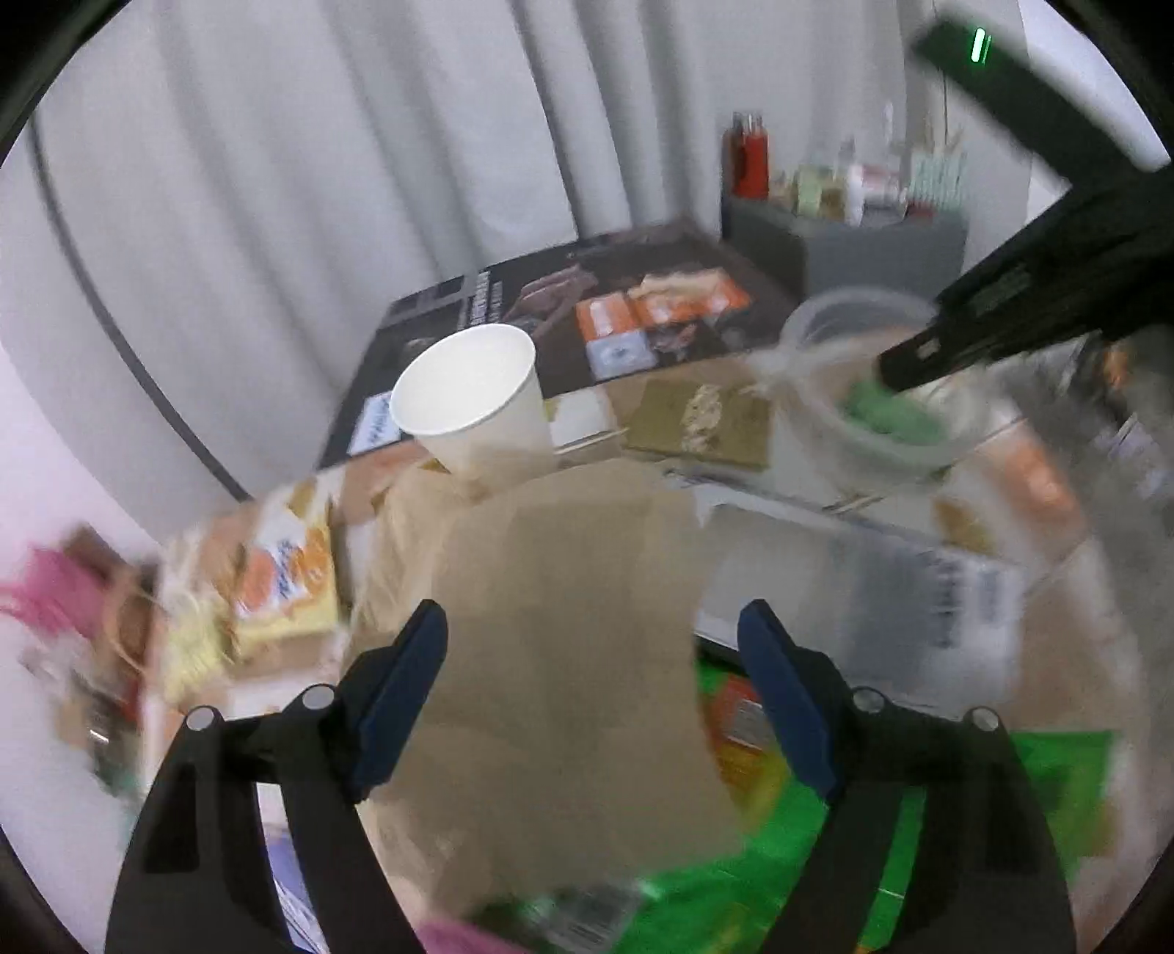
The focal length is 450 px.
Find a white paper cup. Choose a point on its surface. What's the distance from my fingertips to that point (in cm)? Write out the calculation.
Where the fingertips would meet: at (586, 612), depth ≈ 13.1 cm
White paper cup: at (467, 398), depth ≈ 20.8 cm
Ahead = object depth - fingertip depth = 20.8 - 13.1 = 7.7 cm
Right of the fingertips ≈ -5.7 cm
Down from the fingertips ≈ -8.1 cm
Distance = √(ahead² + right² + down²) = √(7.7² + (-5.7)² + (-8.1)²) = 12.5 cm
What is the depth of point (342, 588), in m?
0.239
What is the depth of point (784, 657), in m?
0.083
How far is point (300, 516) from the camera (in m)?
0.286
